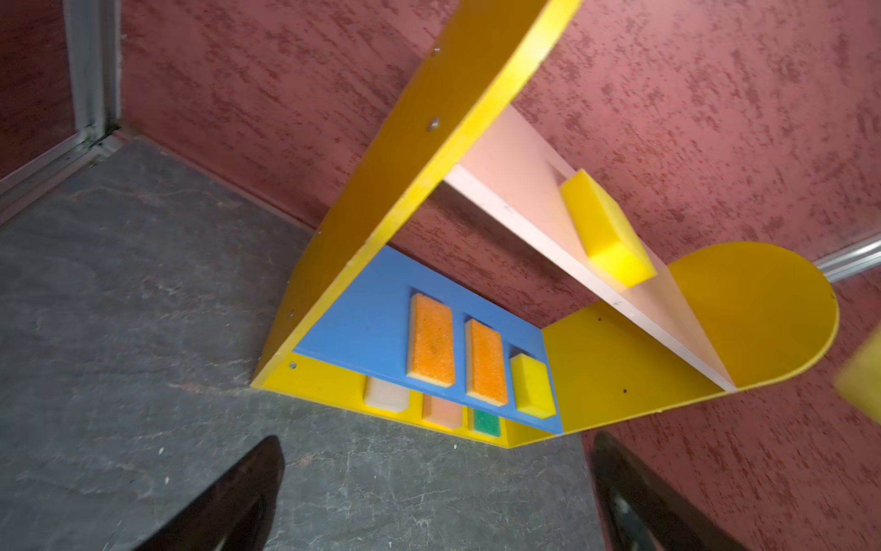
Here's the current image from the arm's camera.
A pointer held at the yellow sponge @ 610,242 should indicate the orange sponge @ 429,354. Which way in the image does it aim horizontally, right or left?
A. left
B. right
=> A
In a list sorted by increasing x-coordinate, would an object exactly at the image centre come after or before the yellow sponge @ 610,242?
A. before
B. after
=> A
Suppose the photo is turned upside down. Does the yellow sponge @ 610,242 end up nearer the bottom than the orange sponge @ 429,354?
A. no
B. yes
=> B
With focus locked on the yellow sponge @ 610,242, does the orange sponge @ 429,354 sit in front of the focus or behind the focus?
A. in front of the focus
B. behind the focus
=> B
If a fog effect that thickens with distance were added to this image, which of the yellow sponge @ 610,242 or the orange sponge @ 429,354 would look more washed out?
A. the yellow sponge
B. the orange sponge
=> B
